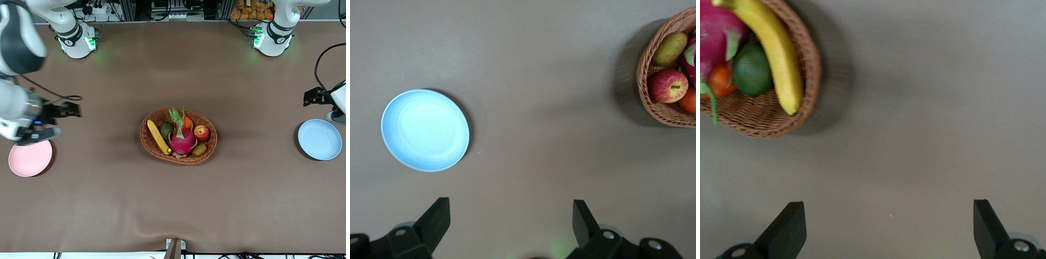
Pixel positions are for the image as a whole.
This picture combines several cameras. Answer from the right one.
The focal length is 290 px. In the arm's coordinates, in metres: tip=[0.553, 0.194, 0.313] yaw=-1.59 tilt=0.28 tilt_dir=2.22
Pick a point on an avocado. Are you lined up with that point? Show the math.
Avocado: at (752, 69)
Spot straight below the gripper: (943, 83)
Offset right in the picture ≈ -0.288 m
Offset up in the picture ≈ 0.027 m
Picture right, in the arm's axes = (cos(yaw), sin(yaw)) = (cos(-1.59), sin(-1.59)) = (-0.019, -1.000)
Picture up, in the arm's axes = (-sin(yaw), cos(yaw)) = (1.000, -0.019)
Move = offset right × picture right + offset up × picture up = -0.288 × (-0.019, -1.000) + 0.027 × (1.000, -0.019) = (0.032, 0.287) m
New position = tip + move = (0.553, 0.194) + (0.032, 0.287) = (0.585, 0.481) m
Distance to move = √(0.032² + 0.287²) = 0.289 m
Lined up (within 0.02 m)? 0.289 ≥ 0.02, so no
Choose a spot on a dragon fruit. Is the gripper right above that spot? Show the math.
Dragon fruit: at (703, 30)
Spot straight below the gripper: (943, 83)
Offset right in the picture ≈ -0.330 m
Offset up in the picture ≈ 0.088 m
Picture right, in the arm's axes = (cos(yaw), sin(yaw)) = (cos(-1.59), sin(-1.59)) = (-0.019, -1.000)
Picture up, in the arm's axes = (-sin(yaw), cos(yaw)) = (1.000, -0.019)
Move = offset right × picture right + offset up × picture up = -0.330 × (-0.019, -1.000) + 0.088 × (1.000, -0.019) = (0.094, 0.328) m
New position = tip + move = (0.553, 0.194) + (0.094, 0.328) = (0.647, 0.522) m
Distance to move = √(0.094² + 0.328²) = 0.341 m
Lined up (within 0.02 m)? 0.341 ≥ 0.02, so no
